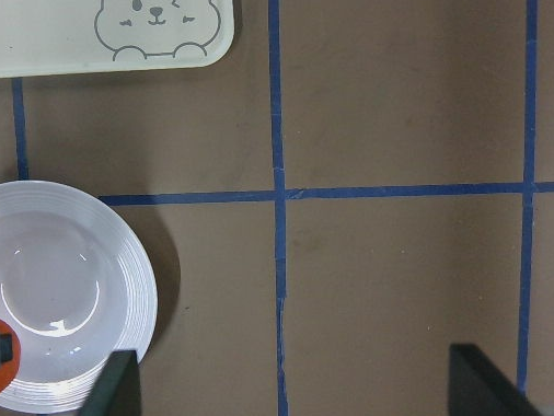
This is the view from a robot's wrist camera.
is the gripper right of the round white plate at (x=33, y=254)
yes
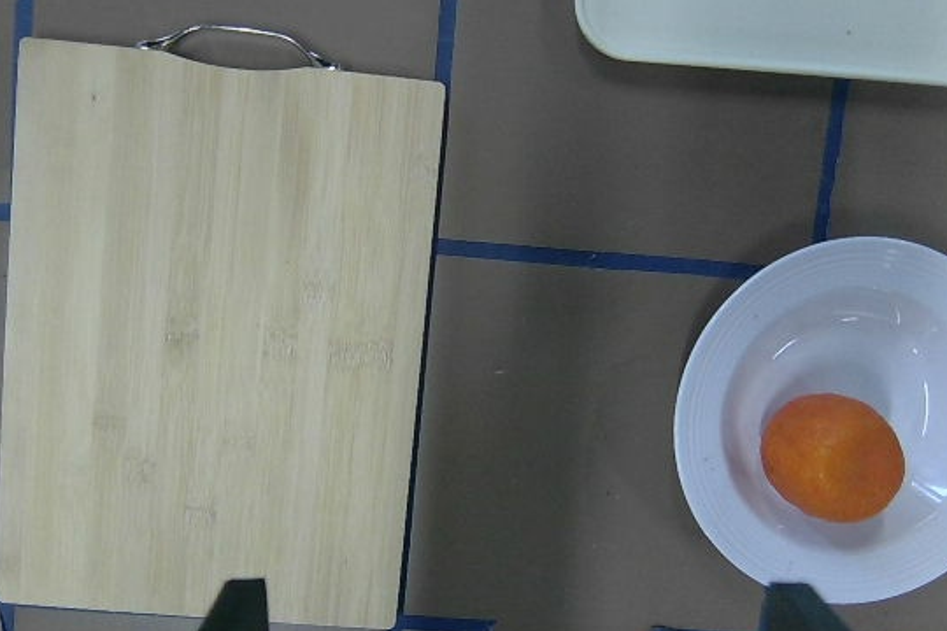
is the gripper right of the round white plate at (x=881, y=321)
no
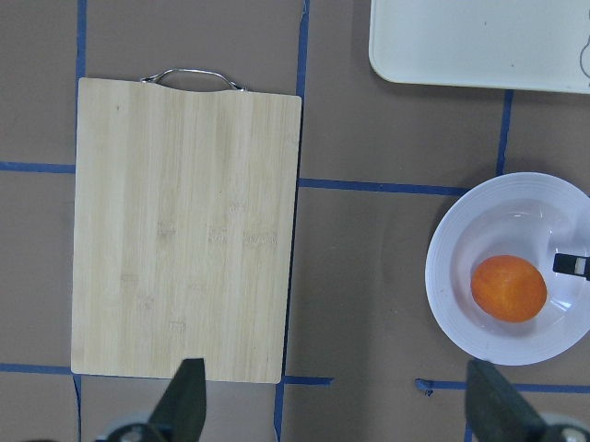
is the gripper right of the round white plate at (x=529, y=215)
no
